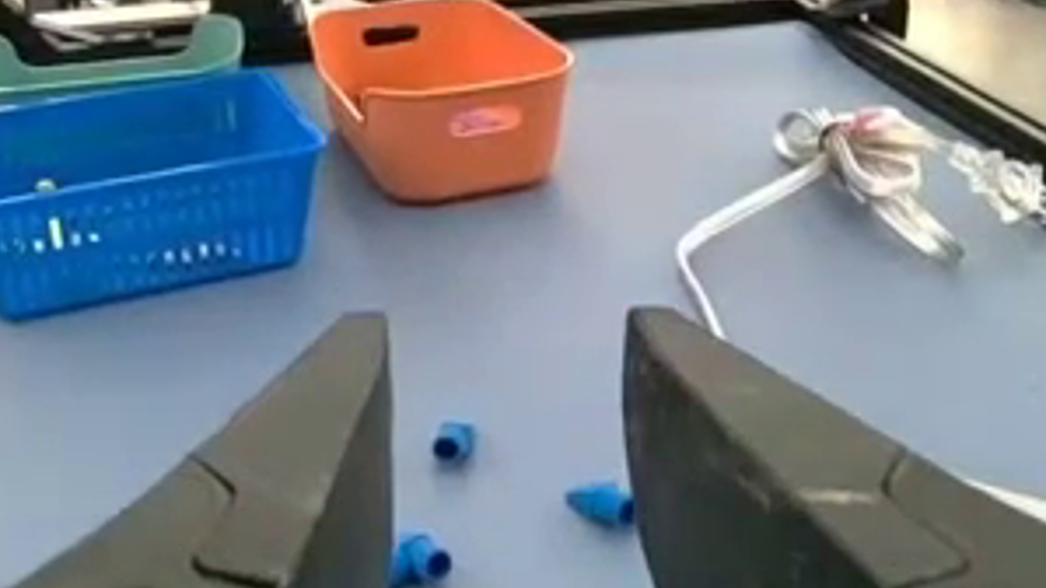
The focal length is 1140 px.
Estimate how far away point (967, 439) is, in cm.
35.4
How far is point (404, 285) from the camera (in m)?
0.464
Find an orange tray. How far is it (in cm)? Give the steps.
Pixel: (463, 110)
Endpoints: (330, 107), (564, 91)
Size in pixels = sqrt((564 - 330)^2 + (107 - 91)^2) = 235 px
Actual size ≈ 11.1 cm
Distance = focal length * actual size / size in pixels = 1140 * 11.1 / 235 = 53.8 cm
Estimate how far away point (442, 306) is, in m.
0.447
